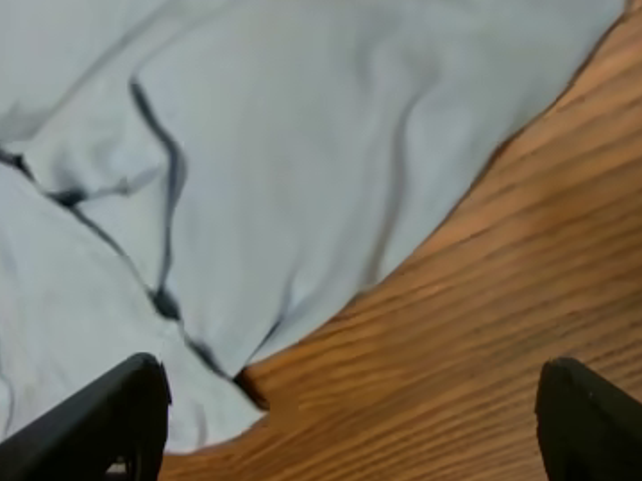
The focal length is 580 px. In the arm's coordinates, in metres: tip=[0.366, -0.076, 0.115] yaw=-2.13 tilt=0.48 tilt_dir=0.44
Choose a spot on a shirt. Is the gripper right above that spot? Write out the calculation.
Shirt: at (285, 106)
Where the gripper would land: (493, 217)
Offset right in the picture ~ -0.087 m
Offset up in the picture ~ 0.037 m
Picture right, in the arm's axes = (cos(yaw), sin(yaw)) = (cos(-2.13), sin(-2.13)) = (-0.531, -0.848)
Picture up, in the arm's axes = (-sin(yaw), cos(yaw)) = (0.848, -0.531)
Move = offset right * picture right + offset up * picture up = -0.087 * (-0.531, -0.848) + 0.037 * (0.848, -0.531) = (0.078, 0.054) m
Goal = tip + move = (0.366, -0.076) + (0.078, 0.054) = (0.444, -0.022) m
Length of the move = sqrt(0.078**2 + 0.054**2) = 0.095 m
Lined up (within 0.02 m)? 0.095 >= 0.02, so no
